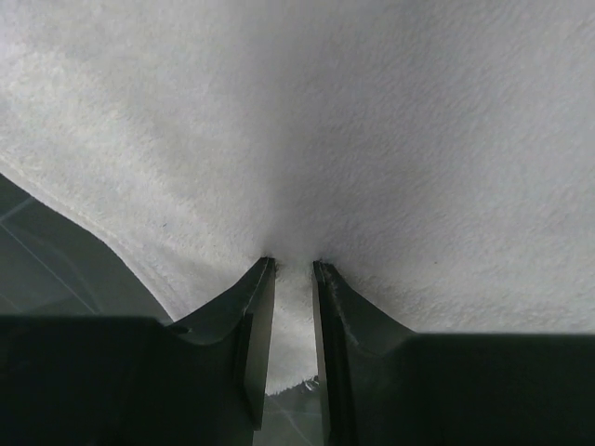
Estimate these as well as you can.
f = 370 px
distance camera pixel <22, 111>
16 centimeters
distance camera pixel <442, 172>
12 centimeters
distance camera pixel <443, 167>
12 centimeters
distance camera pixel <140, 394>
3 centimeters
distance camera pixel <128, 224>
17 centimeters
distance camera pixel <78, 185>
16 centimeters
